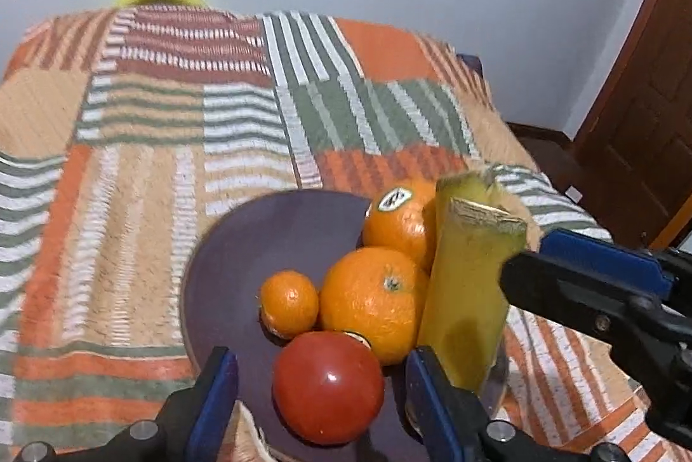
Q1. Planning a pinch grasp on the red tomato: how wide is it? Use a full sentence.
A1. Side to side, the width of the red tomato is about 4.6 cm.

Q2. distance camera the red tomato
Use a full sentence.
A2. The distance between the lens and the red tomato is 14.8 cm.

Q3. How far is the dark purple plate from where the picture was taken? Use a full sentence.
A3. The dark purple plate has a depth from the camera of 25.1 cm.

